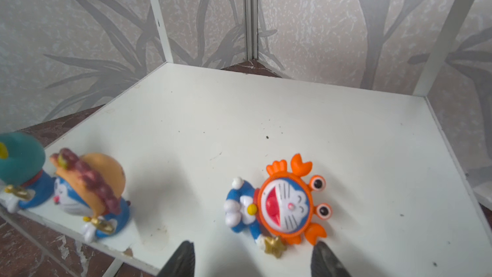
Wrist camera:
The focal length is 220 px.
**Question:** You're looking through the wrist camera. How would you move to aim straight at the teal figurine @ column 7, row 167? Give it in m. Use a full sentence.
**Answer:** To center the teal figurine @ column 7, row 167 on the tool axis, the gripper moves 0.124m to the left and 0.017m up.

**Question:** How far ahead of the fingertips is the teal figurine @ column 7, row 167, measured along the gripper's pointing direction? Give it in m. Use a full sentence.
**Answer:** The gripper's remaining advance to be level with the teal figurine @ column 7, row 167 is 0.033m.

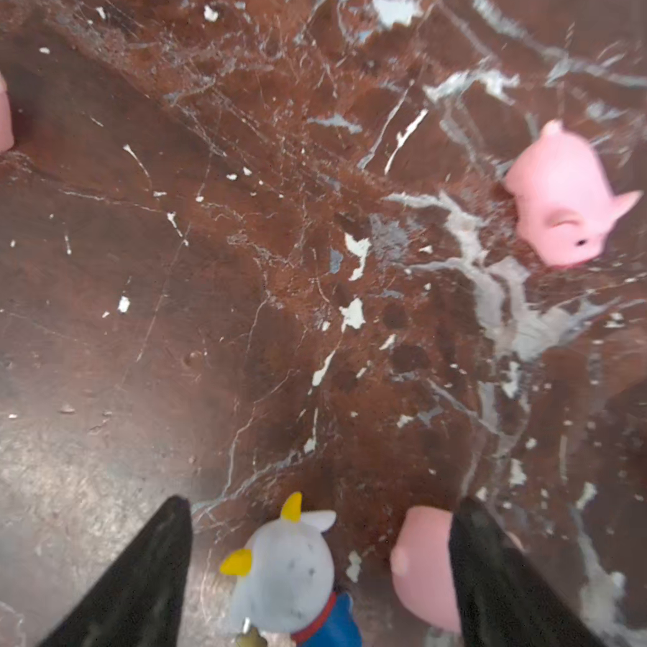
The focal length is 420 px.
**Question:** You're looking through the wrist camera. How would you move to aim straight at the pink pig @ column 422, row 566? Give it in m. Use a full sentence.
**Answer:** To center the pink pig @ column 422, row 566 on the tool axis, the gripper moves 0.034m to the right and 0.043m down.

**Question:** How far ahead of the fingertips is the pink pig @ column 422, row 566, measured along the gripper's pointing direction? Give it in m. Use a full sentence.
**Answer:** The gripper's remaining advance to be level with the pink pig @ column 422, row 566 is 0.015m.

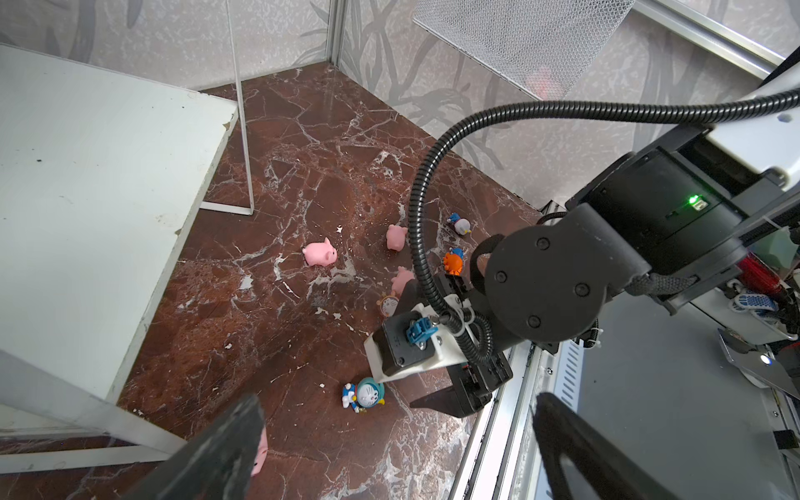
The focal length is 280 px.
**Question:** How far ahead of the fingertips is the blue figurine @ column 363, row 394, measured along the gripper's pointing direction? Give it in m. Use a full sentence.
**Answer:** The gripper's remaining advance to be level with the blue figurine @ column 363, row 394 is 0.152m.

